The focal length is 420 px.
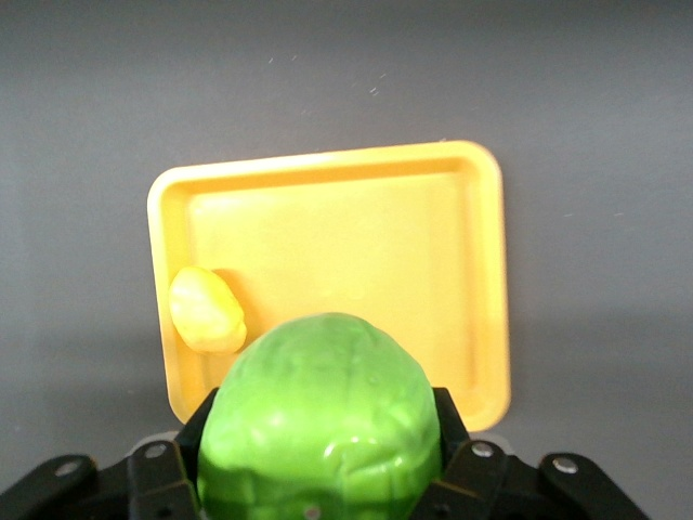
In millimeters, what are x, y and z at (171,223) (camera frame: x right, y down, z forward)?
(-172, -37, 405)

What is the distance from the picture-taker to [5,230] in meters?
0.444

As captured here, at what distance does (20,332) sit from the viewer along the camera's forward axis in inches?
17.84

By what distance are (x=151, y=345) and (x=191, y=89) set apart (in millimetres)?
264

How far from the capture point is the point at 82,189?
0.431m

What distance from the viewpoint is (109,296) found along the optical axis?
0.438m

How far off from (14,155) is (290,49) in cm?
31.2

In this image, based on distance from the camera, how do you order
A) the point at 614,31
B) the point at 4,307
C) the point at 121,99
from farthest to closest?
the point at 4,307 > the point at 121,99 > the point at 614,31

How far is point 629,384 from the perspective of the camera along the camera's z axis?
0.388 meters

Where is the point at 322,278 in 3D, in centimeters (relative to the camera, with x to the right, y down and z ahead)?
(-2.6, 1.7, 40.9)

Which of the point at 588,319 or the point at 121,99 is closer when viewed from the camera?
the point at 588,319

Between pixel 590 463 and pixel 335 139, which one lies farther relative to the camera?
pixel 335 139

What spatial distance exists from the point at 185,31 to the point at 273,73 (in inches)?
3.84

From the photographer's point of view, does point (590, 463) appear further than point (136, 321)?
No

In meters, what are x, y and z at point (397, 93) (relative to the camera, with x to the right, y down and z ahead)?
(0.045, -0.156, 0.388)

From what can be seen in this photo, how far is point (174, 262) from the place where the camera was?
405 mm

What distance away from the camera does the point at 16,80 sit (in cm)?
42.9

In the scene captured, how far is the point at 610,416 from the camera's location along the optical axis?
1.287 feet

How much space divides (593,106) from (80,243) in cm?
51.8

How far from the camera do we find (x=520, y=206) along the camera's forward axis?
0.384 m

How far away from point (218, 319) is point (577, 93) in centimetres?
37.6

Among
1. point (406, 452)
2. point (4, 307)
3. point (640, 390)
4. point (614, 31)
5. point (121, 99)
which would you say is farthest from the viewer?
point (4, 307)

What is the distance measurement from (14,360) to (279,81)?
0.416 meters
